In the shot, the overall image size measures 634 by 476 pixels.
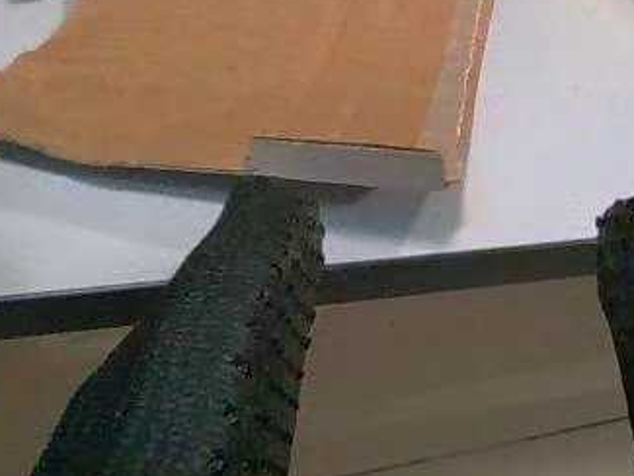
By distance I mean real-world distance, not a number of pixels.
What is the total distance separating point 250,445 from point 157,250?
5.98 inches

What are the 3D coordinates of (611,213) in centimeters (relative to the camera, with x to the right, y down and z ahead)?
(3.8, -0.3, 10.0)

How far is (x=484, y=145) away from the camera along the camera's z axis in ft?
0.799

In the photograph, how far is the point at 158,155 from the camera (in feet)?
0.742

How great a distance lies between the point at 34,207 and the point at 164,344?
17.1 cm

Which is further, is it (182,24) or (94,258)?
(182,24)

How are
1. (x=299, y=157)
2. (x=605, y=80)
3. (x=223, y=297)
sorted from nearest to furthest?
(x=223, y=297)
(x=299, y=157)
(x=605, y=80)

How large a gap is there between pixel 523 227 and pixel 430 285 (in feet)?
0.103

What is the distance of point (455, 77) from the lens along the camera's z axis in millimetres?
258

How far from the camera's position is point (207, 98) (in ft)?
0.808

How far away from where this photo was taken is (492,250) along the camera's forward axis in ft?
0.713

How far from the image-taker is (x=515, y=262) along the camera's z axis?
0.224 meters

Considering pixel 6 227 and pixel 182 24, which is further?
pixel 182 24

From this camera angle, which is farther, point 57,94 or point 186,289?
point 57,94

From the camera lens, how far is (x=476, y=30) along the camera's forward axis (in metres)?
0.278

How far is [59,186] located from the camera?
23.1 cm

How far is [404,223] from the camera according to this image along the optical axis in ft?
0.727

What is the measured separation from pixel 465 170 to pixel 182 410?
0.181 meters

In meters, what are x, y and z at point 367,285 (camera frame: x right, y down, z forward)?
(0.015, 0.013, 0.222)

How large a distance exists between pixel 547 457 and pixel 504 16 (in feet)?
2.306

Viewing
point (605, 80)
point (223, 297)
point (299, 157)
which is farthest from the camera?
point (605, 80)

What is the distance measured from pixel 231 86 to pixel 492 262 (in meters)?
0.099

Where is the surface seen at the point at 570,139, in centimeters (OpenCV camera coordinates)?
(8.2, -3.1, 24.6)
